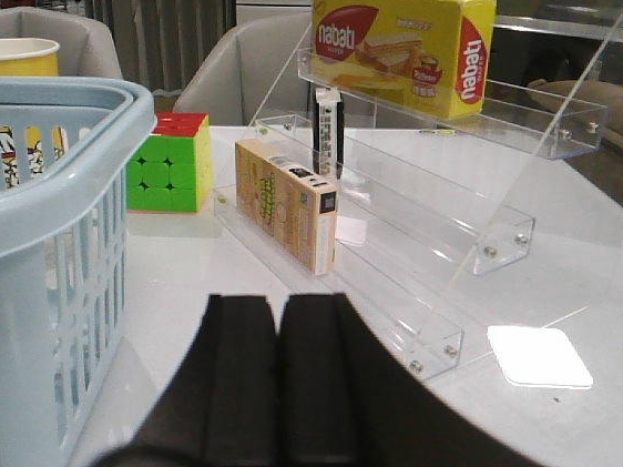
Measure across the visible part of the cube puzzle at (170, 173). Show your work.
Actual size ≈ 11.7 cm
Edges: (170, 112), (170, 212)
Size in pixels = 212 - 112 = 100 px
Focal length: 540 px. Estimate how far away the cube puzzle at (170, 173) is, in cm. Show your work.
Depth = focal length * actual size / size in pixels = 540 * 11.7 / 100 = 63.2 cm
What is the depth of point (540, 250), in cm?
54.3
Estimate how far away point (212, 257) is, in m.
0.523
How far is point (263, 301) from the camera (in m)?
0.108
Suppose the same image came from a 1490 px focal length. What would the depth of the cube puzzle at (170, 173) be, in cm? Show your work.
Depth = focal length * actual size / size in pixels = 1490 * 11.7 / 100 = 174.3 cm
